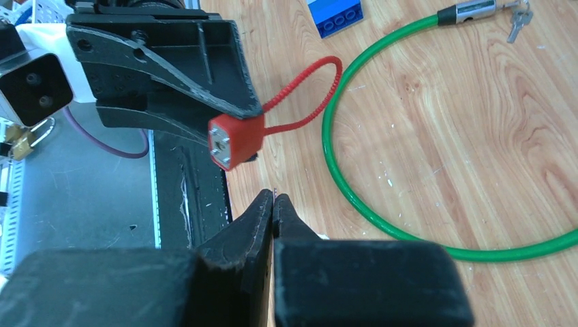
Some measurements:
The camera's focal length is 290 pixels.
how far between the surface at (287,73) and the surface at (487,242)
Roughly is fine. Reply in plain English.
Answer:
Looks like 0.32 m.
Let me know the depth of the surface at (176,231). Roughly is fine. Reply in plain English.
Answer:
0.43 m or so.
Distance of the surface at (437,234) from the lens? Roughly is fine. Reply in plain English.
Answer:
0.31 m from the camera.
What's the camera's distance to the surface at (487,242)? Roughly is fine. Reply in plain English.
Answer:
I'd estimate 0.29 m.
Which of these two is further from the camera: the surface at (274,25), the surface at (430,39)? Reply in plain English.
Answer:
Looks like the surface at (274,25).
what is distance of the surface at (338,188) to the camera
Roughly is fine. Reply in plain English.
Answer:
About 0.36 m from the camera.
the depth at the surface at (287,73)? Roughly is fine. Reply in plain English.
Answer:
About 0.43 m from the camera.
